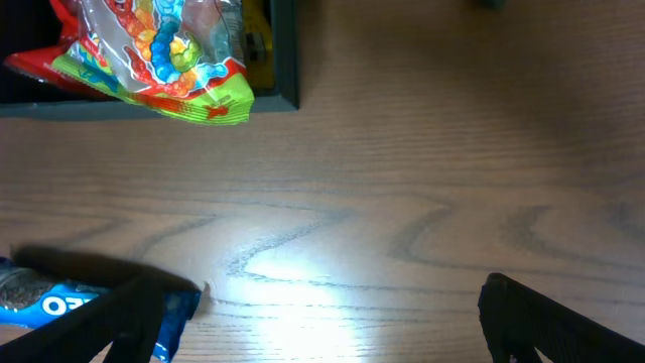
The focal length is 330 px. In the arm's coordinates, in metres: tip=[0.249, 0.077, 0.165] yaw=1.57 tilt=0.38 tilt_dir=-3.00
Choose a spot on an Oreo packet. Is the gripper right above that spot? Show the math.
Oreo packet: at (38, 296)
Going straight down, the gripper lands at: (332, 211)
Gap right in the picture ≈ -0.229 m
Gap up in the picture ≈ -0.066 m
Picture right, in the arm's axes = (cos(yaw), sin(yaw)) = (cos(1.57), sin(1.57)) = (0.001, 1.000)
Picture up, in the arm's axes = (-sin(yaw), cos(yaw)) = (-1.000, 0.001)
Move = gap right × picture right + gap up × picture up = -0.229 × (0.001, 1.000) + (-0.066) × (-1.000, 0.001) = (0.066, -0.229) m
Target = tip + move = (0.249, 0.077) + (0.066, -0.229) = (0.315, -0.152) m
Distance to move = √(0.066² + (-0.229)²) = 0.238 m
Lined up (within 0.02 m)? 0.238 ≥ 0.02, so no
